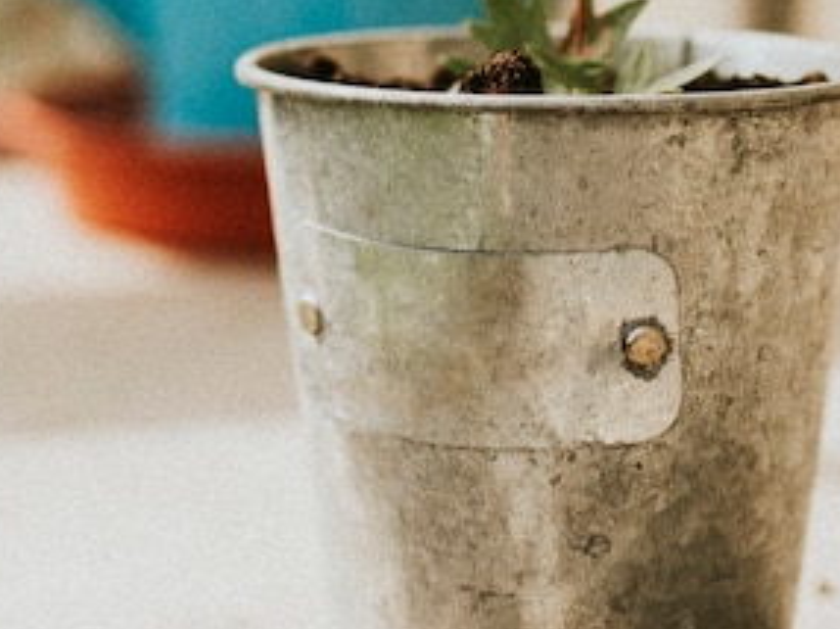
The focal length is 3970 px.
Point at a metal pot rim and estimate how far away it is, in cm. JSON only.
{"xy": [671, 45], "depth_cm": 71.9}
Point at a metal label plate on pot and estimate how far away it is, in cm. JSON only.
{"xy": [489, 342], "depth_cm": 65.3}
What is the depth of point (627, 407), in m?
0.654
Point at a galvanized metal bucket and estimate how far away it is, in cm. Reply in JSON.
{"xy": [562, 386], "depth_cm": 65.3}
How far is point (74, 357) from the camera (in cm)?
94.3
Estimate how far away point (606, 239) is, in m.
0.650
